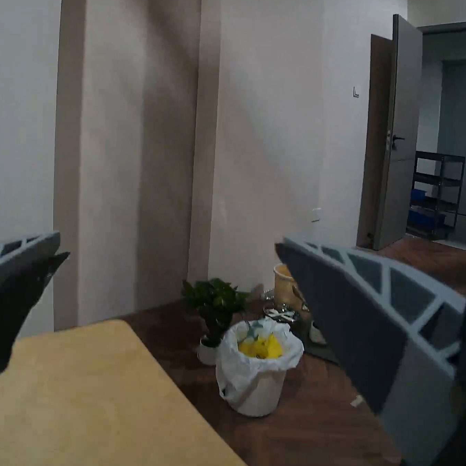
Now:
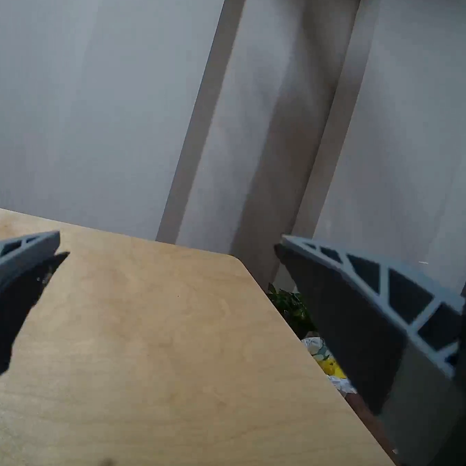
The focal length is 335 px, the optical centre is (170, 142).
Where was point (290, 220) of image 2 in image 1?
[187, 209]
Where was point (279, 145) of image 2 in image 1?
[156, 141]
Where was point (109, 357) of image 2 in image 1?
out of view
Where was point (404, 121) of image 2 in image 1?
[266, 89]
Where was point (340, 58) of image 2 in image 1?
[195, 41]
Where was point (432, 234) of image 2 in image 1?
[316, 183]
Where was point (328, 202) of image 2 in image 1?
[215, 183]
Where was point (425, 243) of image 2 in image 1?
[313, 193]
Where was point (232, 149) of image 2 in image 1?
[110, 158]
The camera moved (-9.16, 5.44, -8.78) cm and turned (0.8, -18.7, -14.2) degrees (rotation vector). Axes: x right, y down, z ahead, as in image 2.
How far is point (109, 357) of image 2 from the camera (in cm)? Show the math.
In image 1: out of view, so can't triangulate
Depth by eye ≈ 25.5 cm
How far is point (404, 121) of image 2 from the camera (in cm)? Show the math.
In image 1: (266, 89)
Lens distortion: too large to triangulate
Depth by eye ≈ 172.4 cm
